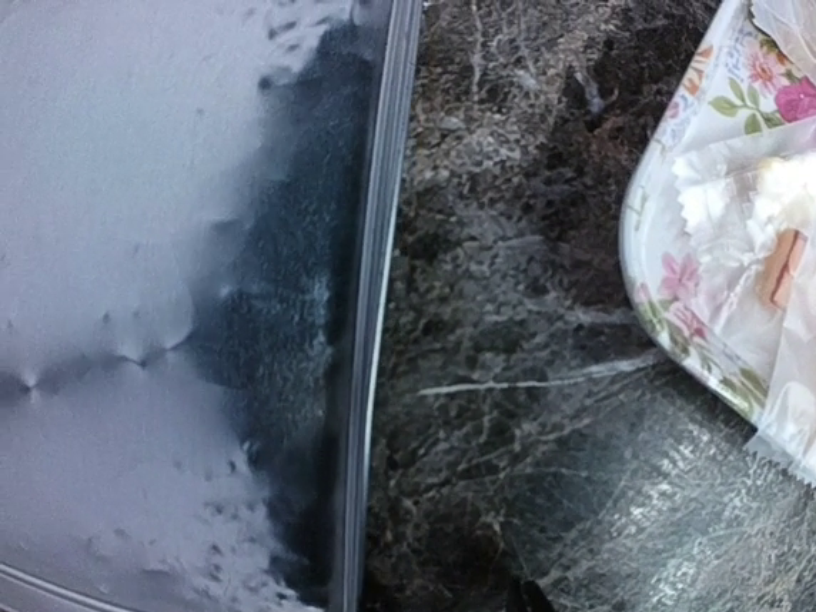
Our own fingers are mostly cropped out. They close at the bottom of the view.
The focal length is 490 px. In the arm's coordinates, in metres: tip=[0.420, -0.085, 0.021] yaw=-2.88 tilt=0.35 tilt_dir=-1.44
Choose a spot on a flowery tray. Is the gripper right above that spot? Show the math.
Flowery tray: pixel (739, 89)
Going straight down, the gripper lands at: (455, 592)
Gap right in the picture ≈ 0.064 m
Gap up in the picture ≈ 0.108 m
Picture right, in the arm's axes = (cos(yaw), sin(yaw)) = (cos(-2.88), sin(-2.88)) = (-0.966, -0.259)
Picture up, in the arm's axes = (-sin(yaw), cos(yaw)) = (0.259, -0.966)
Move = gap right × picture right + gap up × picture up = 0.064 × (-0.966, -0.259) + 0.108 × (0.259, -0.966) = (-0.034, -0.121) m
New position = tip + move = (0.420, -0.085) + (-0.034, -0.121) = (0.386, -0.206) m
Length of the move = √((-0.034)² + (-0.121)²) = 0.126 m
Lined up (within 0.02 m)? 0.126 ≥ 0.02, so no
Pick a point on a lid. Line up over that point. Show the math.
Lid: pixel (201, 153)
Going straight down, the gripper lands at: (455, 592)
Gap right in the picture ≈ -0.048 m
Gap up in the picture ≈ 0.094 m
Picture right, in the arm's axes = (cos(yaw), sin(yaw)) = (cos(-2.88), sin(-2.88)) = (-0.966, -0.259)
Picture up, in the arm's axes = (-sin(yaw), cos(yaw)) = (0.259, -0.966)
Move = gap right × picture right + gap up × picture up = -0.048 × (-0.966, -0.259) + 0.094 × (0.259, -0.966) = (0.071, -0.078) m
New position = tip + move = (0.420, -0.085) + (0.071, -0.078) = (0.491, -0.163) m
Length of the move = √(0.071² + (-0.078)²) = 0.105 m
Already lined up (within 0.02 m)? 0.105 ≥ 0.02, so no
